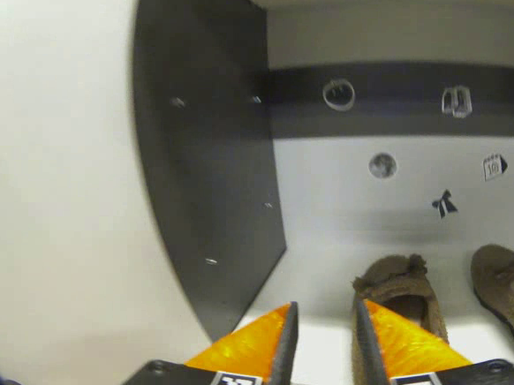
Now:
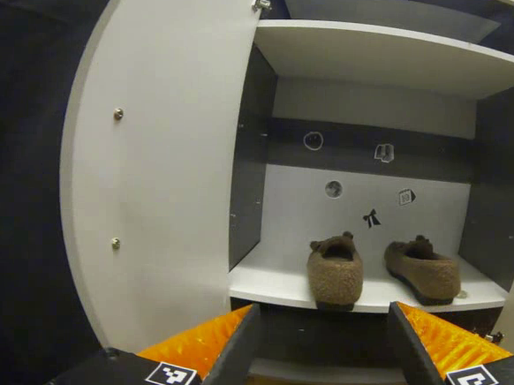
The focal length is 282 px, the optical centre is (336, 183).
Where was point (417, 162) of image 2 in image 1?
[506, 112]
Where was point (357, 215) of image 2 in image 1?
[423, 200]
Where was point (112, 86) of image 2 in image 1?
out of view
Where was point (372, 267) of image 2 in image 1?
[451, 291]
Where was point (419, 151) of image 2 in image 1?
[508, 96]
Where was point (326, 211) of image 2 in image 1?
[376, 200]
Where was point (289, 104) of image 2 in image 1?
[292, 46]
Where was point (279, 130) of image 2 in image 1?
[282, 85]
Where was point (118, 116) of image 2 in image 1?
out of view
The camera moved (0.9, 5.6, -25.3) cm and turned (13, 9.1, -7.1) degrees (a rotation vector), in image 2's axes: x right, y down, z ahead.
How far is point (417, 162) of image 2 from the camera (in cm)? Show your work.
Match in image 1: (506, 112)
Lens distortion: too large to triangulate
Estimated depth ≈ 67.1 cm
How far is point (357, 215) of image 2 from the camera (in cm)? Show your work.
Match in image 1: (423, 200)
Lens distortion: small
Without the rotation = (423, 200) rotated by (-13, -9.1, 7.1) degrees = (372, 273)
Shift in y = 273 - 215 = 58 px
Pixels from centre = 273 - 183 = 90 px
Depth = (focal length · move down - pixels from centre · move ahead) / shift = (282 · 5.6 - 90 · (-25.3)) / 58 = (1579.2 - (-2277)) / 58 = 3856.2 / 58 = 66.5 cm
